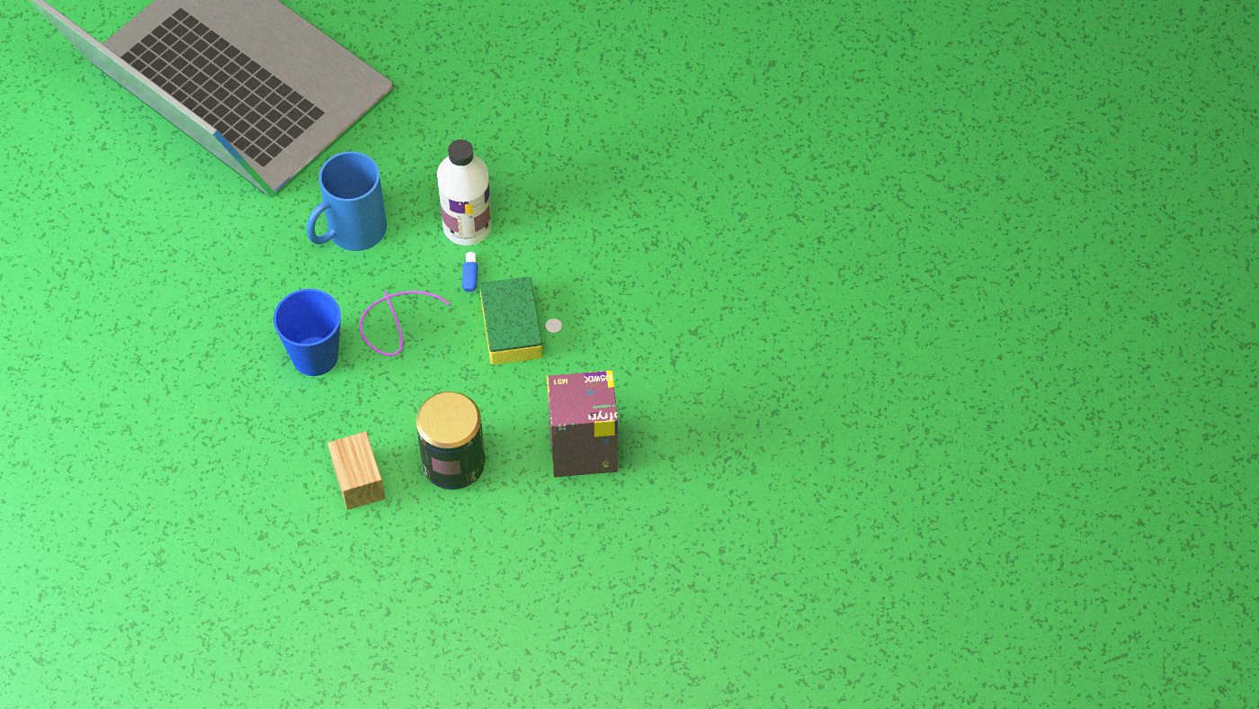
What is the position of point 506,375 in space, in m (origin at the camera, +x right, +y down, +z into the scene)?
(-0.148, 0.025, 2.849)

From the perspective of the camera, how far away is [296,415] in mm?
2820

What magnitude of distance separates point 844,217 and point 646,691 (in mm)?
686

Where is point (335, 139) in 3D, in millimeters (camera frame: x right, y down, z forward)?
(-374, -273, 3017)

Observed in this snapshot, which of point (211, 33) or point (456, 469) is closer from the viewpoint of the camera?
point (456, 469)

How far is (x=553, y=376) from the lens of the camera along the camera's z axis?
8.874 ft

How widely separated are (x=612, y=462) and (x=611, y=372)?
11.6 cm

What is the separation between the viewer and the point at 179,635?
8.770 ft

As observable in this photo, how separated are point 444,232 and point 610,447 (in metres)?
0.400

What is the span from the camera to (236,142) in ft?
9.864

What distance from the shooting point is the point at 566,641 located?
105.21 inches

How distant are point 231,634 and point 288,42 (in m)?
0.833

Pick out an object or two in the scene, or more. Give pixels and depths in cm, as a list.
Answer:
- block [356,471]: 272.6 cm

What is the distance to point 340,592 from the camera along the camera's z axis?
2.702 meters

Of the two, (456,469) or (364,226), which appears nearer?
(456,469)

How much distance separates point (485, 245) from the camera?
294.5 centimetres

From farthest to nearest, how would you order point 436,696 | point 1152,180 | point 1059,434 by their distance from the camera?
1. point 1152,180
2. point 1059,434
3. point 436,696

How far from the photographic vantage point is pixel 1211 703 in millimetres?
2640
